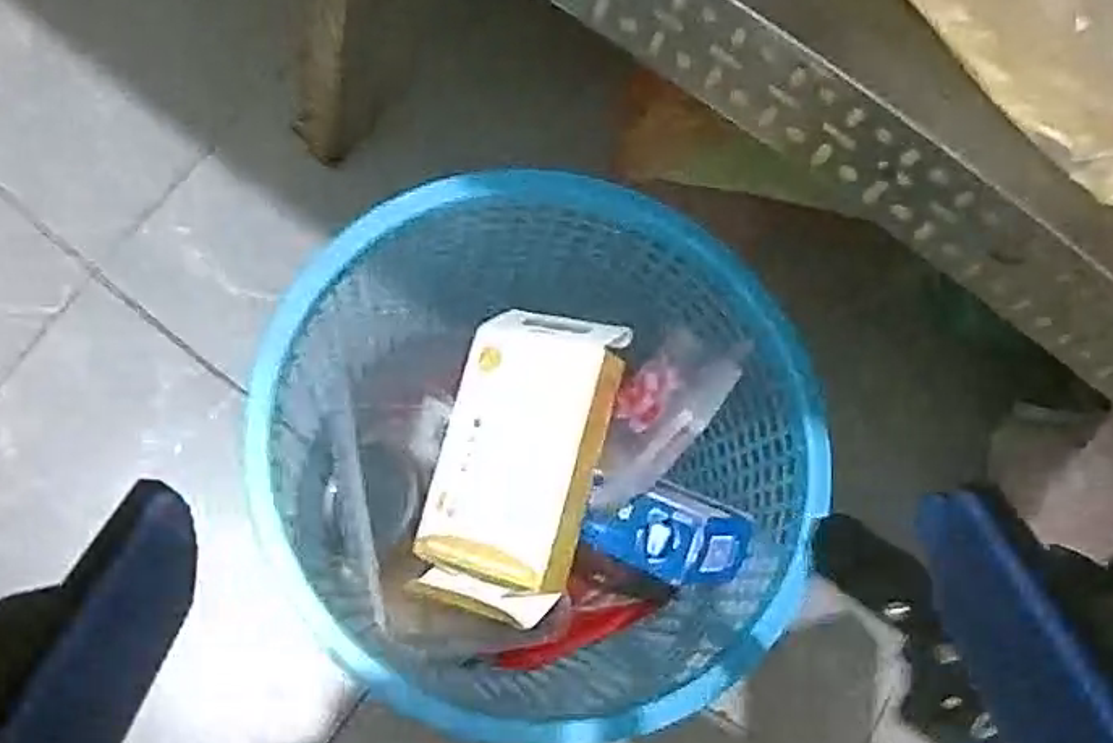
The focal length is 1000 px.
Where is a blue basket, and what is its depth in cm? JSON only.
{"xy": [457, 251], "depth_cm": 47.1}
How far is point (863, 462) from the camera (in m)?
0.66
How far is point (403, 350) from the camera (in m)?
0.49
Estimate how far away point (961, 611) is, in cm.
10.2
